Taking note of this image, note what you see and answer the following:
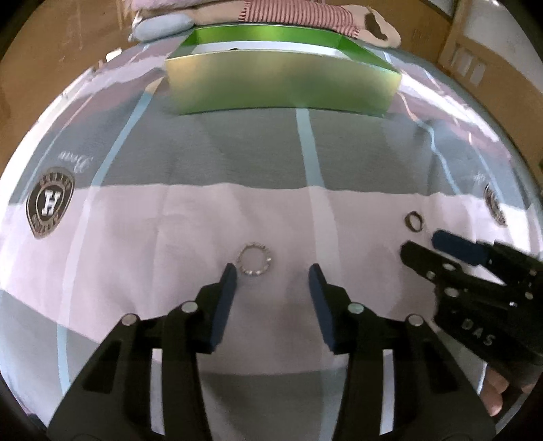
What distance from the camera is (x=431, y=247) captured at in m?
0.145

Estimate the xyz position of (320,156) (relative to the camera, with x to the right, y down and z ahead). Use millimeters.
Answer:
(45, -54, 182)

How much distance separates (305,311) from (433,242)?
133 millimetres

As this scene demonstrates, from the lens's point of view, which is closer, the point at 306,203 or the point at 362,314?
the point at 362,314

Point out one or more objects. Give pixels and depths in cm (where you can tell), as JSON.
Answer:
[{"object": "open green box", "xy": [281, 84], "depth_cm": 18.9}, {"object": "beaded silver ring", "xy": [255, 260]}]

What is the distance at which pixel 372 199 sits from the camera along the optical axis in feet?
0.536

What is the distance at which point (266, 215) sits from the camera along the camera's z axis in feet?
0.483

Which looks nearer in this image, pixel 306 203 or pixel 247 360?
pixel 247 360

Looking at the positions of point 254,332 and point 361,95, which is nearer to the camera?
point 254,332

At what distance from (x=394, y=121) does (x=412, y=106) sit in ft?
0.390

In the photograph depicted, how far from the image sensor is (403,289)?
0.126 metres

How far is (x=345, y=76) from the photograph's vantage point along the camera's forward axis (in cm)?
18.3

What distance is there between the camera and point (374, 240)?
0.144 m

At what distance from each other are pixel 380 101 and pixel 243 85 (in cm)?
17.4

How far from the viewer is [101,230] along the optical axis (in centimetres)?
12.6

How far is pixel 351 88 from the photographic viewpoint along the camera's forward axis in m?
0.198

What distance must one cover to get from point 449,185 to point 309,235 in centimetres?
20.7

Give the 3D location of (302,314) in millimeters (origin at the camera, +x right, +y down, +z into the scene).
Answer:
(19, 60, 115)
